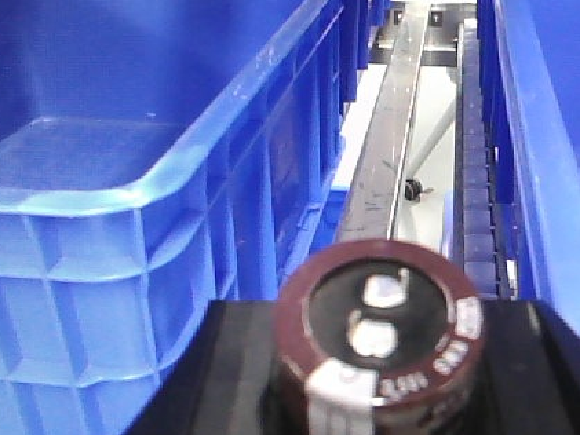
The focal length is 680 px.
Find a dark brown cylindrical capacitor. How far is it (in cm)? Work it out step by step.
Location: (378, 317)
Endpoints: (277, 378), (473, 378)
Span in the image = 473 − 277 = 196 px
Real span ≈ 2.5 cm
Distance = focal length × real span / span in the image = 680 × 2.5 / 196 = 8.7 cm
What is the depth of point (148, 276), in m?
0.233
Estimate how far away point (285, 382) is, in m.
0.088
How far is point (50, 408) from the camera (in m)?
0.263
